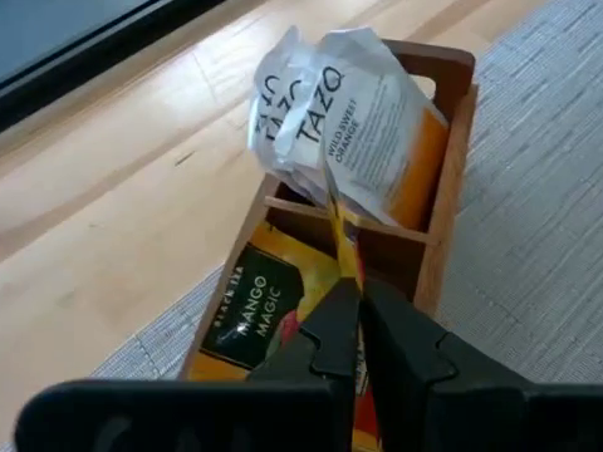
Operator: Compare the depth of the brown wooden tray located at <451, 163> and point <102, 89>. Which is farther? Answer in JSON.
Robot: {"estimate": "point <102, 89>"}
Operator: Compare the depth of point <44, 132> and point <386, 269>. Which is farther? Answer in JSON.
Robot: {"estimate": "point <44, 132>"}
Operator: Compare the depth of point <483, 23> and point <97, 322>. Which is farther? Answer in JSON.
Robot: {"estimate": "point <483, 23>"}
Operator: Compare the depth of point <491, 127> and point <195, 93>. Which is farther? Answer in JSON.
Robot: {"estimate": "point <195, 93>"}
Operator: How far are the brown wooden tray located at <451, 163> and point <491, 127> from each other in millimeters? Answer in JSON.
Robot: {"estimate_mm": 86}
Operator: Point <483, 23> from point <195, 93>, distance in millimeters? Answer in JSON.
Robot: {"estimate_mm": 201}
